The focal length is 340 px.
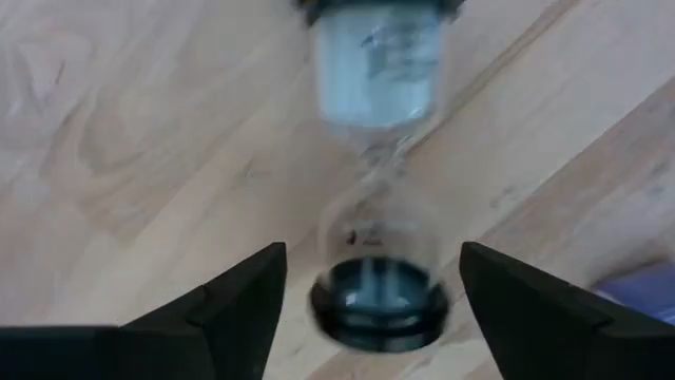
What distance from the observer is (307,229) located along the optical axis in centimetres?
12.6

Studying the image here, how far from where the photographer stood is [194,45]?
111 mm

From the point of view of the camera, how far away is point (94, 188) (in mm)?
126

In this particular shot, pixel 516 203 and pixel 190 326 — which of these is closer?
pixel 190 326

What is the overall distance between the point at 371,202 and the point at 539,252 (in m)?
0.065

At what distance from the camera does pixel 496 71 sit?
109mm

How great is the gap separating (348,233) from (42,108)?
0.117 m

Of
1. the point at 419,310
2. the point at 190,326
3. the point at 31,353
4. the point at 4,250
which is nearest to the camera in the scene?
the point at 31,353

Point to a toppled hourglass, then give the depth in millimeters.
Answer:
[379, 179], 120 millimeters

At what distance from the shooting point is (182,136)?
0.392ft

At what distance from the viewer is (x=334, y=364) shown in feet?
0.465

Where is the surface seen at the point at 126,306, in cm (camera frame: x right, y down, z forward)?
(-8.8, 4.7, 13.9)

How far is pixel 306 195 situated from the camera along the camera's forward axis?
12.3 cm

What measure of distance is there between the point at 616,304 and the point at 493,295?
26mm

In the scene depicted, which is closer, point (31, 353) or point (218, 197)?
point (31, 353)

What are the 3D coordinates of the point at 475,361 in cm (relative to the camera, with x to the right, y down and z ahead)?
(5.5, 6.9, 13.8)

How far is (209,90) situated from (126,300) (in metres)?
0.093

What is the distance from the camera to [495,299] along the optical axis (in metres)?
0.086
